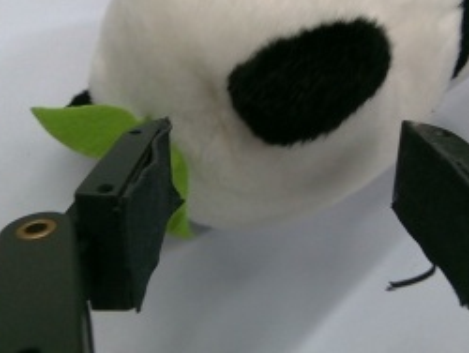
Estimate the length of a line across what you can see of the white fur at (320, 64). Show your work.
Physical span ≈ 12.8 cm
Endpoints: (92, 64), (453, 64)
Span in pixels = 453 − 92 = 361 px
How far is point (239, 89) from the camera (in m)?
0.122
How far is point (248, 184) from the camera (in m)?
0.135
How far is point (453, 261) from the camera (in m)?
0.076
